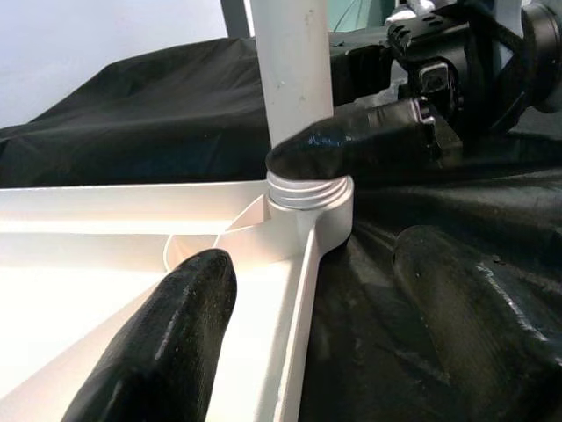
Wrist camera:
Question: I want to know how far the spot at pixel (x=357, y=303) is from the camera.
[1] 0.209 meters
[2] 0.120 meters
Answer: [1] 0.209 meters

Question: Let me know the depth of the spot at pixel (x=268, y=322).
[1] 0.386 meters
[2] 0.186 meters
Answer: [2] 0.186 meters

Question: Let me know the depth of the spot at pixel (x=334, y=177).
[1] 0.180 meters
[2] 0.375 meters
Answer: [1] 0.180 meters

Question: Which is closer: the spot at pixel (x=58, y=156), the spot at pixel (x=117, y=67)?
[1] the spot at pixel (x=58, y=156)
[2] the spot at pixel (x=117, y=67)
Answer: [1] the spot at pixel (x=58, y=156)

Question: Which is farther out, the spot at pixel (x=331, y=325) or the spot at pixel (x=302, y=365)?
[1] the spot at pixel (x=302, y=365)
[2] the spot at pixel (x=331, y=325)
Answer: [2] the spot at pixel (x=331, y=325)

